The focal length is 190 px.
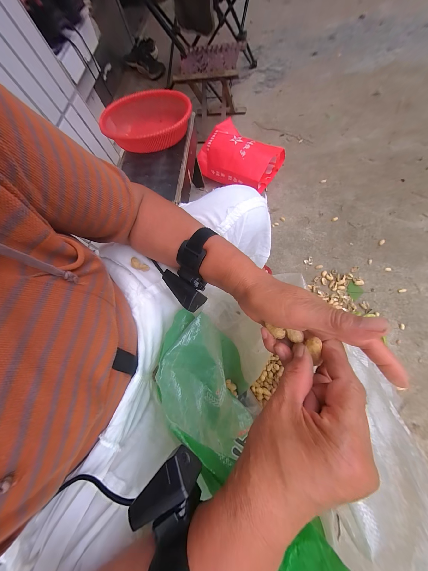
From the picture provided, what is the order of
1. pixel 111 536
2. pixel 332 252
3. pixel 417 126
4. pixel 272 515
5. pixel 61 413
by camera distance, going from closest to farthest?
pixel 272 515
pixel 61 413
pixel 111 536
pixel 332 252
pixel 417 126

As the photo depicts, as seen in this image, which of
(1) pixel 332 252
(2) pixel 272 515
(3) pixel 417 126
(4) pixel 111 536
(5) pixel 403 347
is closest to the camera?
(2) pixel 272 515

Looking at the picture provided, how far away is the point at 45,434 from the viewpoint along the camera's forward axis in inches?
6.03

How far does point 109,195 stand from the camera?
221 mm

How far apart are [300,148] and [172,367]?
4.160 ft

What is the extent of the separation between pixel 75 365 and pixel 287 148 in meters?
1.313

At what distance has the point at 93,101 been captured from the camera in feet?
3.065

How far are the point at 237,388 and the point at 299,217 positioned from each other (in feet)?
2.429

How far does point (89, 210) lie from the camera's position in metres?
0.207

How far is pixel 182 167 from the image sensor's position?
577 mm

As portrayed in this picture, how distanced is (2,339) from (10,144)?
148 millimetres

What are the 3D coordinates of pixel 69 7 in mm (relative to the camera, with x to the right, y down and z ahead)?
(-582, -1122, 751)

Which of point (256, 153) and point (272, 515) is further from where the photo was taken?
point (256, 153)

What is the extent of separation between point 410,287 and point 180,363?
885 millimetres

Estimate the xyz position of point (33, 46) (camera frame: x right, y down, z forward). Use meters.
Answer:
(-0.568, -0.752, 0.585)

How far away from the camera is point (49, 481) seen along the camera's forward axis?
0.161 metres

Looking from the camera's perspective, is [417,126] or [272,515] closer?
[272,515]

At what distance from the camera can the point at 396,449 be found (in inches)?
7.57

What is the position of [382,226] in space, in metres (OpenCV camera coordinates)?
(0.719, -0.254, 0.794)

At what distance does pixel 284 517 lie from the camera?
12.1 centimetres

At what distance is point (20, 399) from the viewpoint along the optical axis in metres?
0.141

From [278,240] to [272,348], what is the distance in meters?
0.704

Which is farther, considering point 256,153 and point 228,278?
point 256,153
